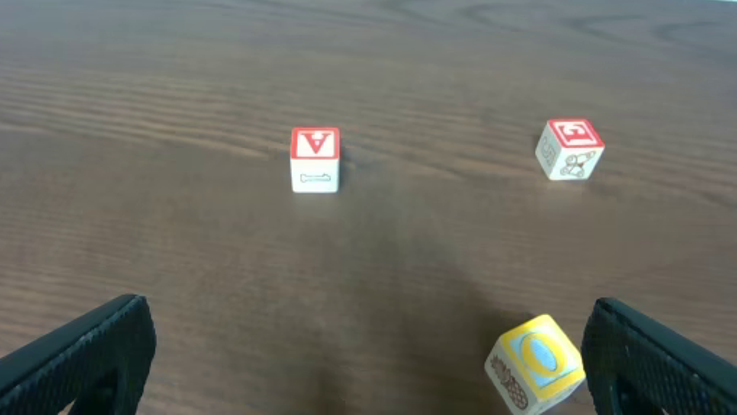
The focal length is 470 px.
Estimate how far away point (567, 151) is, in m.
0.310
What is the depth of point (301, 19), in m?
0.473
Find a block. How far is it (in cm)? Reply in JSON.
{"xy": [533, 364], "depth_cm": 20.2}
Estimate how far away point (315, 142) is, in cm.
29.8
